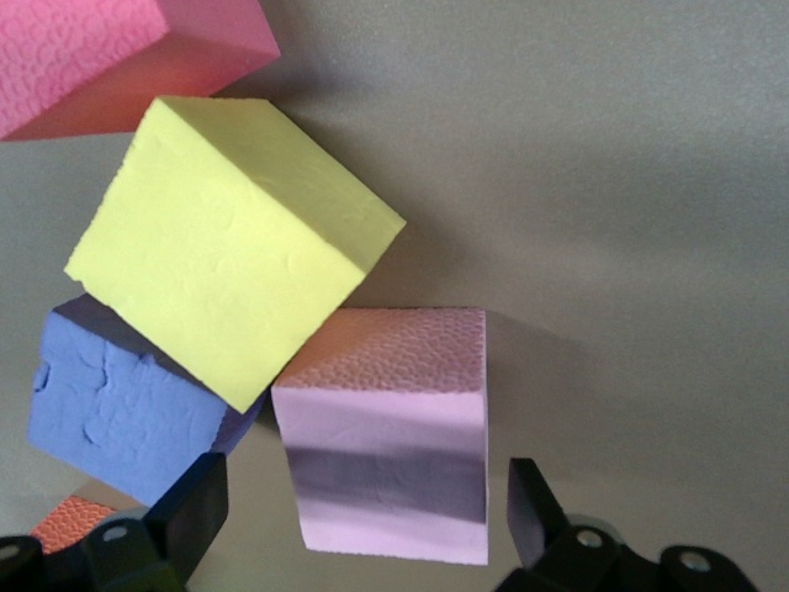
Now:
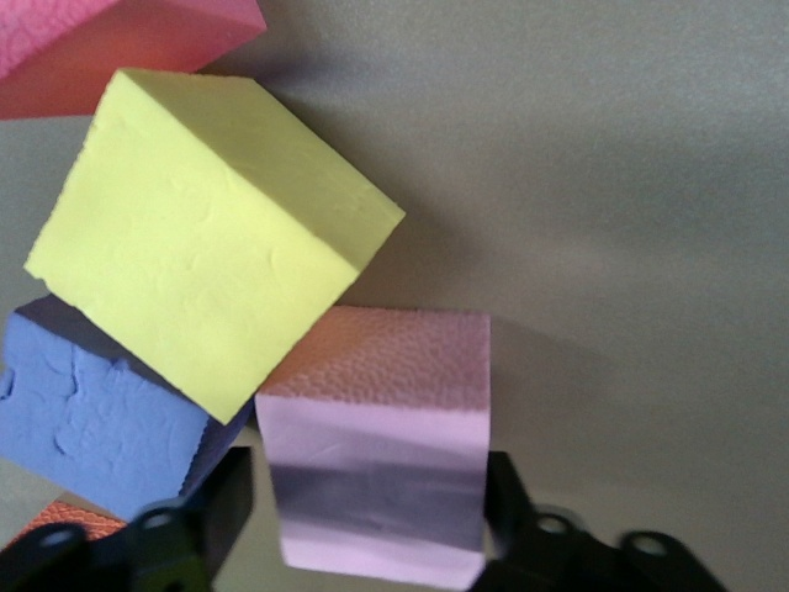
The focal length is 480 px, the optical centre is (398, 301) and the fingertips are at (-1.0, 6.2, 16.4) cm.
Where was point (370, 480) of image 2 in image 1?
[379, 461]
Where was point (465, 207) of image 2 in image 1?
[461, 216]
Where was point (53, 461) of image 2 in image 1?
[81, 450]
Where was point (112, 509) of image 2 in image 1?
[135, 495]
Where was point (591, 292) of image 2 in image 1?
[577, 294]
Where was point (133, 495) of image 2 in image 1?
[154, 480]
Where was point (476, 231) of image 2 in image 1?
[471, 238]
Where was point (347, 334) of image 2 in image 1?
[353, 332]
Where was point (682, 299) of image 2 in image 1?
[661, 300]
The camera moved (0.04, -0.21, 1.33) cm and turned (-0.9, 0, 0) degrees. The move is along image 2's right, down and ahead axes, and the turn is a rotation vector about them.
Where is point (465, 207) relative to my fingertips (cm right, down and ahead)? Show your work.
In image 1: (461, 216)
Lens distortion: small
Without the rotation = (461, 216) rotated by (0.9, 0, 0) degrees = (461, 208)
Disparity in x = 461 - 465 = -4 px, too small to triangulate
Estimated depth ≈ 15.2 cm
Right of the camera = (x - centre x) · depth / focal length = (465 - 398) · 15.2 / 480 = 2.1 cm
Down from the camera = (y - centre y) · depth / focal length = (207 - 301) · 15.2 / 480 = -3.0 cm
From the fingertips = (right, down, depth) - fingertips = (2.1, -3.0, 15.2) - (-1.0, 6.2, 16.4) = (3.1, -9.2, -1.2) cm
Is that point where the fingertips would close? no
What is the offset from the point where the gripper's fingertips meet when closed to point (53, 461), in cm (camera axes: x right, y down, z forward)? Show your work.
In image 1: (81, 450)
Lens distortion: small
Without the rotation = (81, 450) rotated by (0.9, 0, 0) degrees = (82, 442)
Disparity in x = 82 - 53 = 29 px
Pixels from centre = 82 - 398 = -316 px
Depth = (focal length · move right - pixels from centre · move ahead) / disparity = (480 · 0.04 - (-316) · 1.33) / 29 = (19.2 - (-420.28)) / 29 = 439.48 / 29 = 15.2 cm
Right of the camera ≈ -11.1 cm
Down from the camera ≈ 5.1 cm
From the fingertips = (right, down, depth) - fingertips = (-11.1, 5.1, 15.2) - (-1.0, 6.2, 16.4) = (-10.1, -1.1, -1.2) cm
Is that point where the fingertips would close? no
